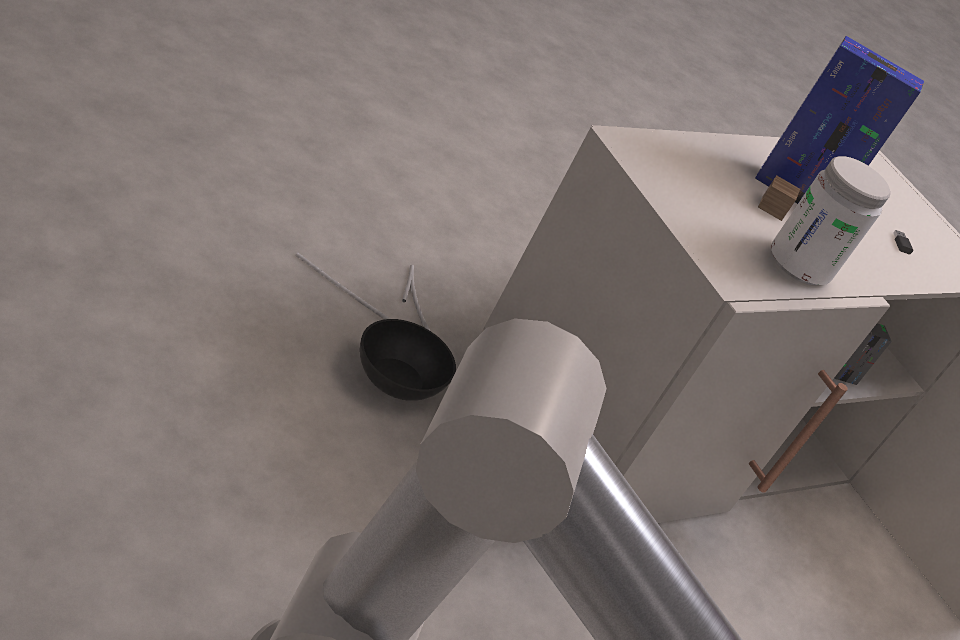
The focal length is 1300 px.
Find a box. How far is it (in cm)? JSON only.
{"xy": [842, 116], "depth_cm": 134.4}
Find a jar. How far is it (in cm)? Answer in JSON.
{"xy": [830, 221], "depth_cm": 123.7}
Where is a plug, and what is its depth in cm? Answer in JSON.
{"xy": [903, 242], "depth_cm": 142.2}
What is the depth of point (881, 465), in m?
1.61
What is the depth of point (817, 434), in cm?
169.1
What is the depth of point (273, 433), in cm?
133.6
